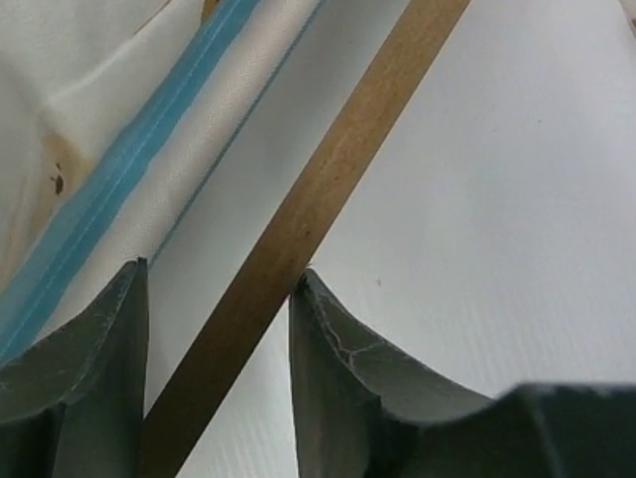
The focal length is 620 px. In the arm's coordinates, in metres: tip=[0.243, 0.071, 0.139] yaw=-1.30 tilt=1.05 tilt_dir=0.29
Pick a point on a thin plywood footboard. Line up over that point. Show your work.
Thin plywood footboard: at (403, 96)
Where the gripper would land: (234, 292)
Offset right in the picture ≈ 0.042 m
Offset up in the picture ≈ 0.039 m
Picture right, in the arm's axes = (cos(yaw), sin(yaw)) = (cos(-1.30), sin(-1.30)) = (0.267, -0.964)
Picture up, in the arm's axes = (-sin(yaw), cos(yaw)) = (0.964, 0.267)
Move = offset right × picture right + offset up × picture up = 0.042 × (0.267, -0.964) + 0.039 × (0.964, 0.267) = (0.049, -0.030) m
New position = tip + move = (0.243, 0.071) + (0.049, -0.030) = (0.292, 0.041) m
Length of the move = √(0.049² + (-0.030)²) = 0.057 m
Lined up before the move (within 0.02 m)? 0.057 ≥ 0.02, so no
